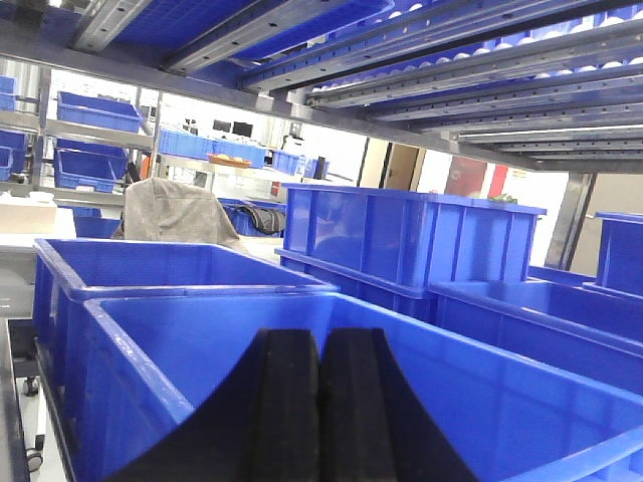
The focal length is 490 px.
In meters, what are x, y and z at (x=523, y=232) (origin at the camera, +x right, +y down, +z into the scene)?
(0.391, 0.025, 0.913)

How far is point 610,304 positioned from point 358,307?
524 millimetres

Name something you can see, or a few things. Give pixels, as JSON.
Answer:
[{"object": "open tub", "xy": [132, 403]}]

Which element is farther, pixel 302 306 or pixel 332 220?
pixel 332 220

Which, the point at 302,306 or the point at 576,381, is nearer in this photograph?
the point at 576,381

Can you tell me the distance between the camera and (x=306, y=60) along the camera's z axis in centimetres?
76.8

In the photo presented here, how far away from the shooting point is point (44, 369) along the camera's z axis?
77.1 centimetres

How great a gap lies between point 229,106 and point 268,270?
385 mm

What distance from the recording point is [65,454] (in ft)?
1.73

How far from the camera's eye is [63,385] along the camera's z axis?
56.0 centimetres

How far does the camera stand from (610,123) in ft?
3.06

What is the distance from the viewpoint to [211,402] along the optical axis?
9.2 cm

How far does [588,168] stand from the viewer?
131.5 cm

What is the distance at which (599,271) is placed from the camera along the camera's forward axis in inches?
39.90

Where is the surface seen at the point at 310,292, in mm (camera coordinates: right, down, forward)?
(1, 96, 646)

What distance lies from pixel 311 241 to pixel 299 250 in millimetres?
42

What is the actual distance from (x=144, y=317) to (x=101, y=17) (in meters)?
0.39

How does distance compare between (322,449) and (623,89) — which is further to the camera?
(623,89)
